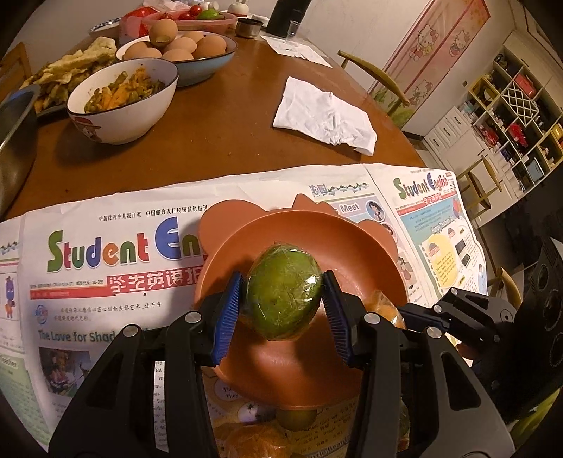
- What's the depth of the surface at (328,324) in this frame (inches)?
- 5.7 inches
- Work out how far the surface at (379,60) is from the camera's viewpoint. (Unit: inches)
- 42.4 inches
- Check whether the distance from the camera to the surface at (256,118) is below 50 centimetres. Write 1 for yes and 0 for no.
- 1
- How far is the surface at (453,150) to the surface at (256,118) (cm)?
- 306.9 centimetres
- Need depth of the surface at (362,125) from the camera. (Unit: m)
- 0.314 metres
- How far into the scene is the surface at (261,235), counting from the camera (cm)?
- 14.2 centimetres
